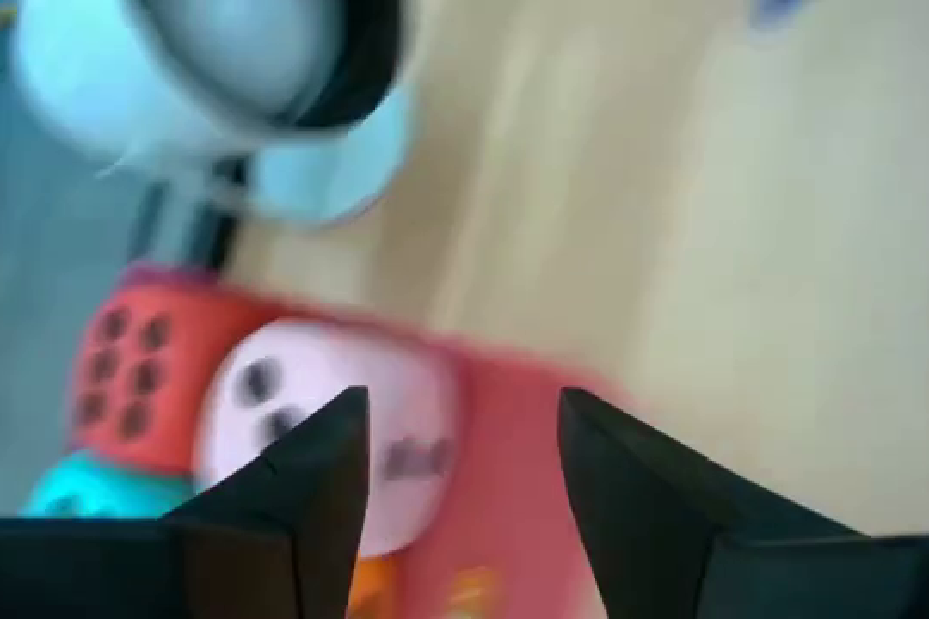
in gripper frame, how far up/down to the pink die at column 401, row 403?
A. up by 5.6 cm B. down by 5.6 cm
B
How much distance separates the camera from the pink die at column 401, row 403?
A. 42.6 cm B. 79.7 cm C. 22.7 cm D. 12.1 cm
C
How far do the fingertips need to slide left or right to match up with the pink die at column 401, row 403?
Left by 1.3 cm
